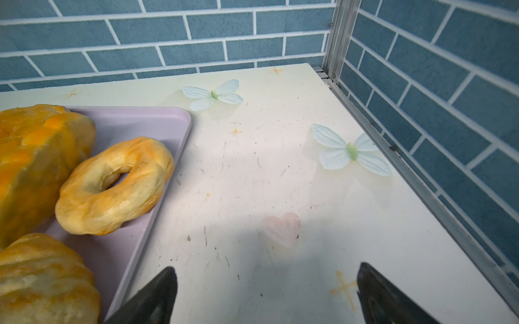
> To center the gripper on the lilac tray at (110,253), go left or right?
The answer is left.
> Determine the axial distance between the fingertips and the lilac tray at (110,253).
5.1 centimetres or so.
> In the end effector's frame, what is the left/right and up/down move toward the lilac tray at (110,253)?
You'd move 13.2 centimetres left and 4.5 centimetres down.
